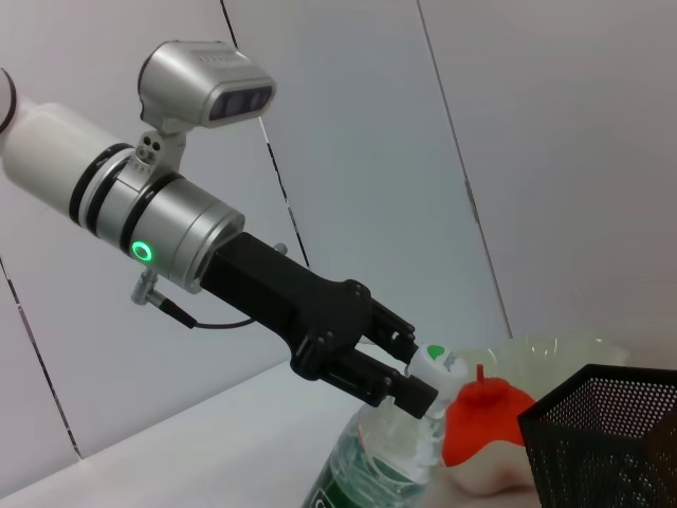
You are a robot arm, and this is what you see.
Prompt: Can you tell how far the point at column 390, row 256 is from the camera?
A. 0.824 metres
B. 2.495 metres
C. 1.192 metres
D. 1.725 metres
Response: A.

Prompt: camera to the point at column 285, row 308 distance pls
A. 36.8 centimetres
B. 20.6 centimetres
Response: A.

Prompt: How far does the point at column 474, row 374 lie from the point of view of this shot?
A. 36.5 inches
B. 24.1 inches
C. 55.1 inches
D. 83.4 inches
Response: B.

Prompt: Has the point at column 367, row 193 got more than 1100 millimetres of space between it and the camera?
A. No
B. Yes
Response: A.

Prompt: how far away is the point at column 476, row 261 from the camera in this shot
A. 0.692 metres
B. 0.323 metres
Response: A.

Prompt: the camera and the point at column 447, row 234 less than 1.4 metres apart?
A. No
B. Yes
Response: B.

